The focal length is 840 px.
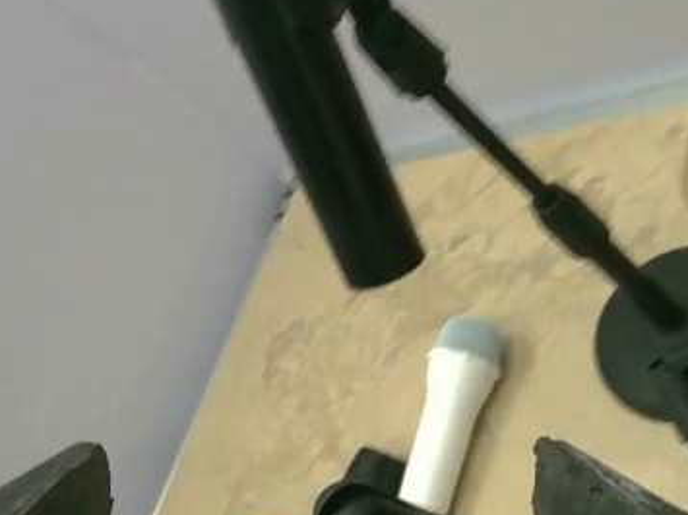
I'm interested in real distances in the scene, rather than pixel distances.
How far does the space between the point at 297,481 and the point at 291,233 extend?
296mm

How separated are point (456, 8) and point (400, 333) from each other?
0.821ft

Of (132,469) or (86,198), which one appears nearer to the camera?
(132,469)

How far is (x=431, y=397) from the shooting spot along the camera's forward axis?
55.9cm

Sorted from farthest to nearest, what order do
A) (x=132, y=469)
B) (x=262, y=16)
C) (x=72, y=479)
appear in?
(x=262, y=16) → (x=132, y=469) → (x=72, y=479)

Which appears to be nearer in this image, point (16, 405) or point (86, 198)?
point (16, 405)

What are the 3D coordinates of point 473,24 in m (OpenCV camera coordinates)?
(0.096, -0.173, 0.648)

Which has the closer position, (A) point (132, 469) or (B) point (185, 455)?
(A) point (132, 469)

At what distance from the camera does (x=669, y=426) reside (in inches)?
18.53

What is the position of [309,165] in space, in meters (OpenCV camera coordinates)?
(-0.014, -0.034, 0.324)

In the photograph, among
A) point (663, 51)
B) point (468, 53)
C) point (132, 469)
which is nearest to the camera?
point (132, 469)

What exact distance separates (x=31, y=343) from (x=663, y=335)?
573mm

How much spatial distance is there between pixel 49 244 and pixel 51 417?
167 mm

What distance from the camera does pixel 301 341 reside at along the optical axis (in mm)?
771

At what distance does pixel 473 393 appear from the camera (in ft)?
1.81

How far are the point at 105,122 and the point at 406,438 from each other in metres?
0.47

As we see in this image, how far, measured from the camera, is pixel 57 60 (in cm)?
83.2

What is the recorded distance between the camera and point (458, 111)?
0.37m

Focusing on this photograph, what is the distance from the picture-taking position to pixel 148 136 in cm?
88.9

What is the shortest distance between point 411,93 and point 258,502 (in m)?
0.45

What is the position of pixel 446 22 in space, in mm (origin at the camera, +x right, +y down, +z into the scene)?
(77, -177, 656)

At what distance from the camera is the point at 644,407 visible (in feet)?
1.56

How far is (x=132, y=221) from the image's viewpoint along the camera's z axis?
87.0cm
